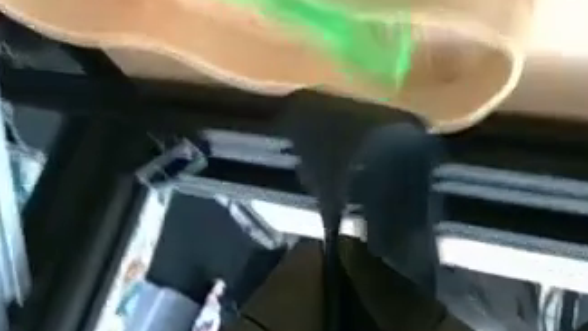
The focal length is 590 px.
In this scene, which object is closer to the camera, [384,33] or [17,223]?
[384,33]

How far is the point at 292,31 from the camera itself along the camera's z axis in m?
0.16

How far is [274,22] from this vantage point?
0.16 m

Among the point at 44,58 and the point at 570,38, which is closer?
the point at 570,38

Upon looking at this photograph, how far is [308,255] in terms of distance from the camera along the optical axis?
0.319ft

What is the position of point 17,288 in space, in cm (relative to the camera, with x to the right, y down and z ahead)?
(-9.5, 4.2, 19.9)

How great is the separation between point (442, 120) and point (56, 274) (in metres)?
0.14

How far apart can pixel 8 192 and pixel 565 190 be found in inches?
6.82

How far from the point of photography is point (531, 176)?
0.17m

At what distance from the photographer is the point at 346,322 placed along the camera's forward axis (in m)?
0.09

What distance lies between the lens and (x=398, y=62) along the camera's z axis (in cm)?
15.6

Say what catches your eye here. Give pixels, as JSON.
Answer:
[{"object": "thin green rubber band", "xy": [384, 28]}]

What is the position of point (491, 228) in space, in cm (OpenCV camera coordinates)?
(6.6, 2.1, 20.1)

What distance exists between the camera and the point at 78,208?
20.8cm

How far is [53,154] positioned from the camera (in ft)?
0.71

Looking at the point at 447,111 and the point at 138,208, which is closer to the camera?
the point at 447,111

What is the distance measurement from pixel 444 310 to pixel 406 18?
0.244 feet
